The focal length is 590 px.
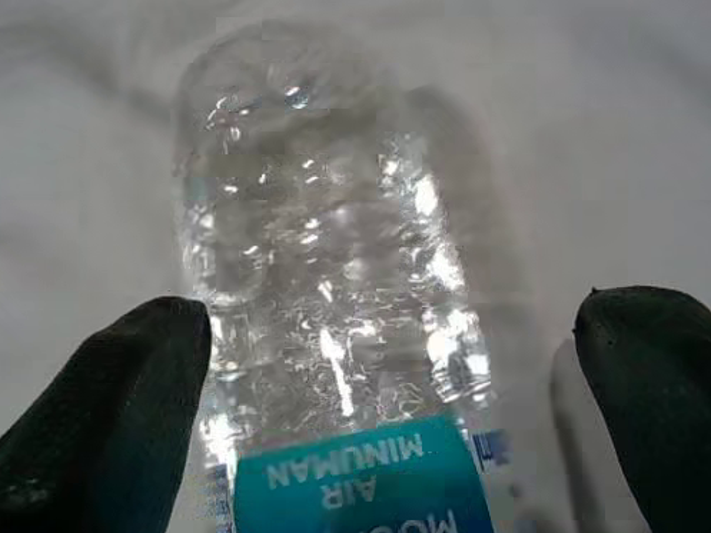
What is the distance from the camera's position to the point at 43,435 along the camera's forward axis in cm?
6.1

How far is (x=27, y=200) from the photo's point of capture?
174mm

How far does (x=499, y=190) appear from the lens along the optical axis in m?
0.124

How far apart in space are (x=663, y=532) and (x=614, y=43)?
0.099m

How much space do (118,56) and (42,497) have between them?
159mm

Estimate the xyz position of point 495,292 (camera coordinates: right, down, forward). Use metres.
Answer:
(0.028, 0.005, 0.116)

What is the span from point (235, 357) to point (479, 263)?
5.4 cm

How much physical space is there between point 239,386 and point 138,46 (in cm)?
12.1

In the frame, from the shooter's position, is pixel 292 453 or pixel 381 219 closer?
pixel 292 453

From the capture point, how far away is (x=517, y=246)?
11.8 centimetres

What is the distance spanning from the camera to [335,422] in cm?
10.8

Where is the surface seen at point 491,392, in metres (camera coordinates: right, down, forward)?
(0.026, 0.024, 0.109)

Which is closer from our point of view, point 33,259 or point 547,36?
point 547,36

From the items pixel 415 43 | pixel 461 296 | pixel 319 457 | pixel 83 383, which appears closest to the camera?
pixel 83 383

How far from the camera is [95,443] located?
0.061m

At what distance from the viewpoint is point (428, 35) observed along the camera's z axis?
5.57 inches

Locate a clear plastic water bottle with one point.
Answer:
(324,342)

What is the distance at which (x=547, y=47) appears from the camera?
0.430ft
